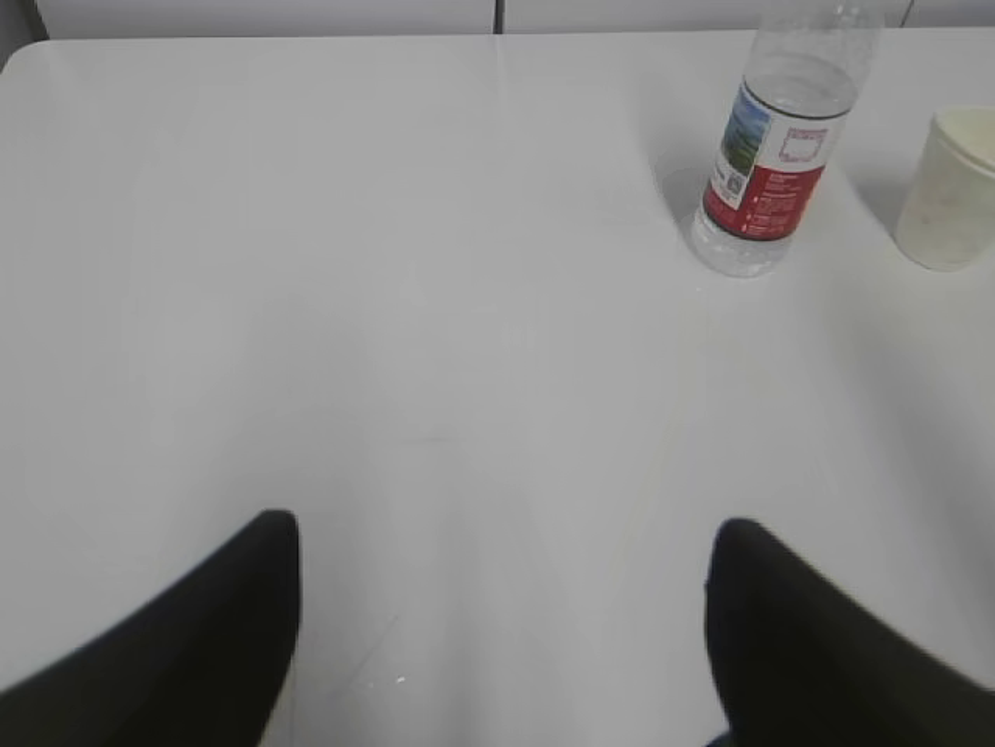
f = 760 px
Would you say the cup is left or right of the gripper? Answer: right
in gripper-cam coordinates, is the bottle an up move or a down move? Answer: up
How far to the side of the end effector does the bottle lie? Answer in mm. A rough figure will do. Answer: 146 right
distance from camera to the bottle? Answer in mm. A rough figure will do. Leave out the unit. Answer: 424
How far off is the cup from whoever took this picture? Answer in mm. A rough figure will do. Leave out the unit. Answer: 455
